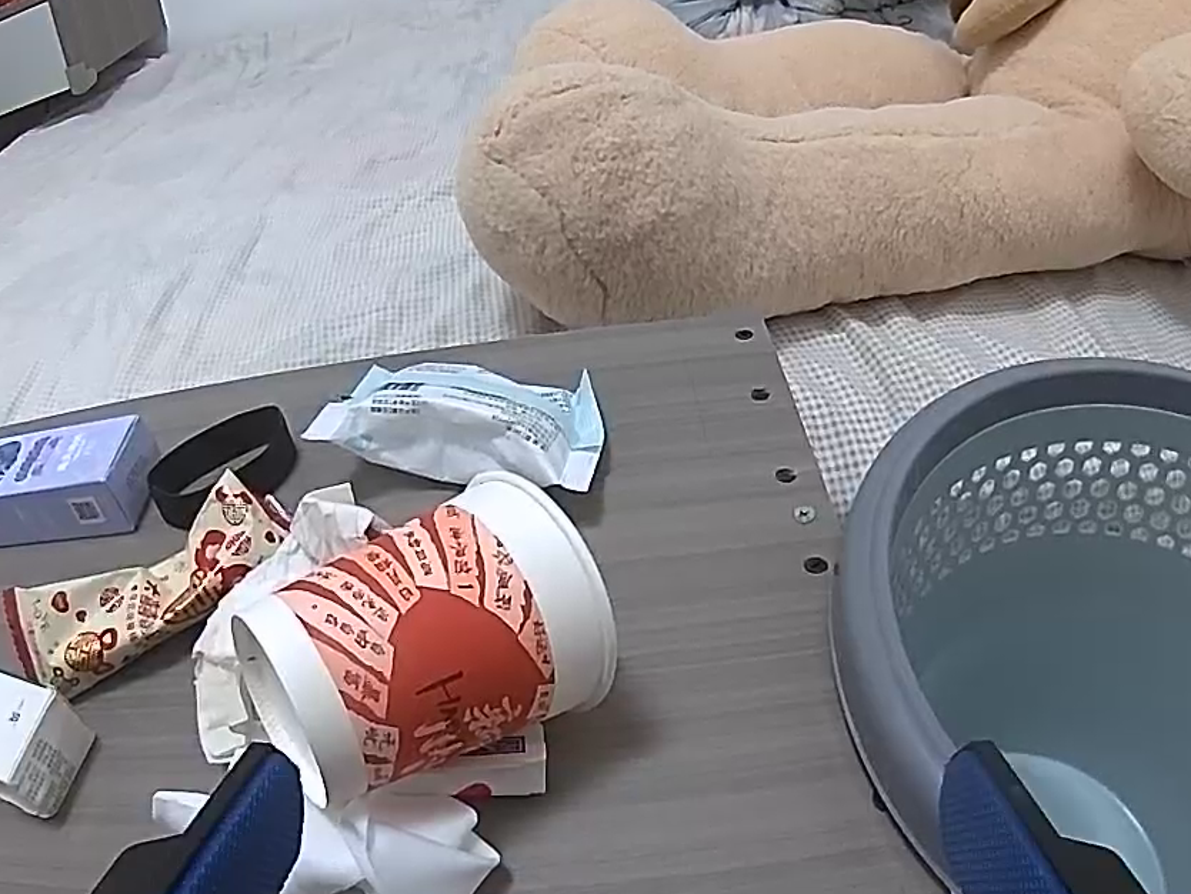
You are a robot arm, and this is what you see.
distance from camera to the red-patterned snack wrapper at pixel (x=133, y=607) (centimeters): 27.9
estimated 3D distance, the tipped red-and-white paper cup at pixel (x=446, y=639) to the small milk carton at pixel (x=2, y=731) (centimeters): 17.3
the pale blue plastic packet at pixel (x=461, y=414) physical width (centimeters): 4.8
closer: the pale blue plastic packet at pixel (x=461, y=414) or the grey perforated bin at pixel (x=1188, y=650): pale blue plastic packet
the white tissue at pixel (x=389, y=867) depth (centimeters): 20.0
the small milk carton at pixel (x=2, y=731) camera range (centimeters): 23.3
